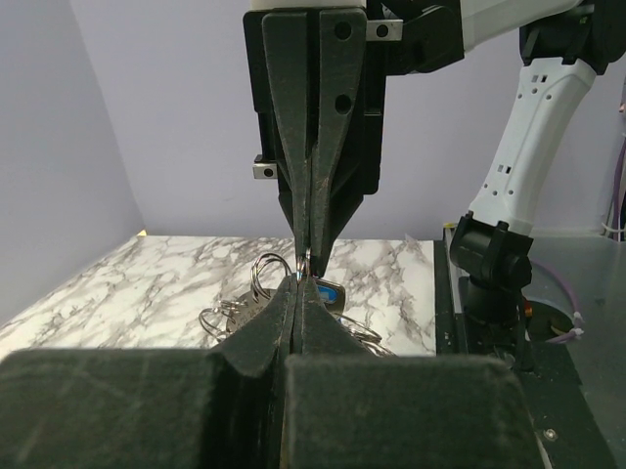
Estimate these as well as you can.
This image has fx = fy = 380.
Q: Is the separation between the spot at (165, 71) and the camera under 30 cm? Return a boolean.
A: false
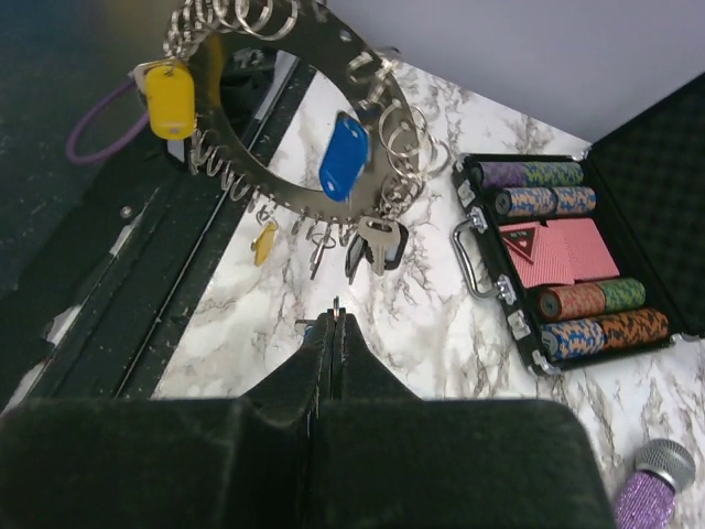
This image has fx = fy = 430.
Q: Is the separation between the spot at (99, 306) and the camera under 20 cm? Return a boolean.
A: false
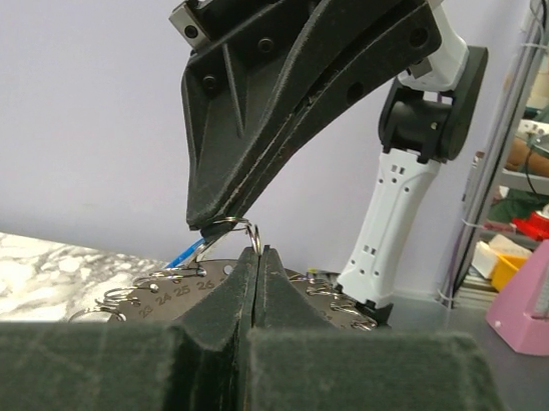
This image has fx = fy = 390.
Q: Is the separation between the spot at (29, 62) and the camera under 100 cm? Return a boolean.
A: true
